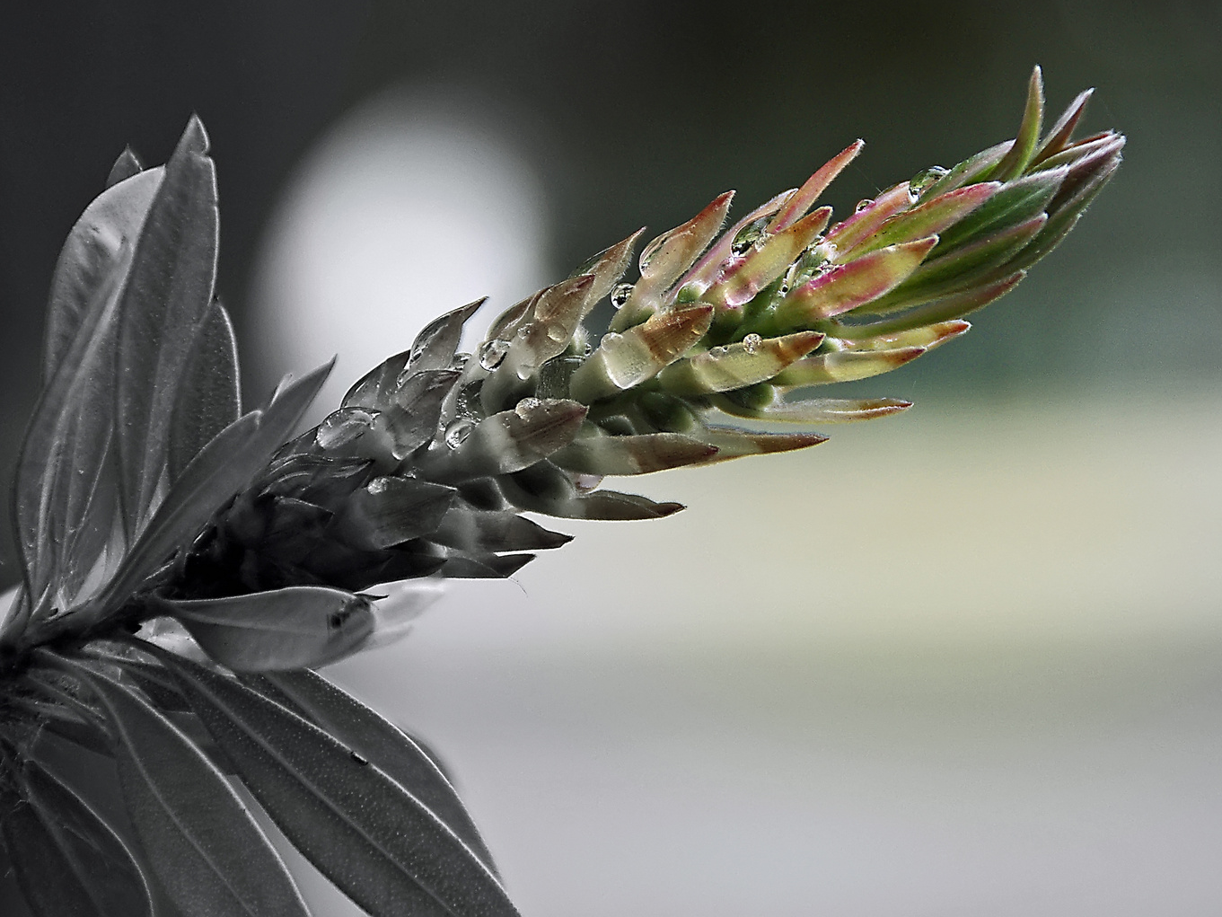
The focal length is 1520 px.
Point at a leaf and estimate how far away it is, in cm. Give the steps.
Location: (162, 320)
Endpoints: (127, 536), (197, 119)
Span in the image = √((197 - 127)² + (536 - 119)²) = 423 px
Physical span ≈ 4.0 cm
Distance from the camera = focal length × physical span / span in the image = 1520 × 4.0 / 423 = 14.4 cm
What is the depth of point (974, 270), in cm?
13.9
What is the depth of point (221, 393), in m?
0.148
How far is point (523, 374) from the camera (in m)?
0.139
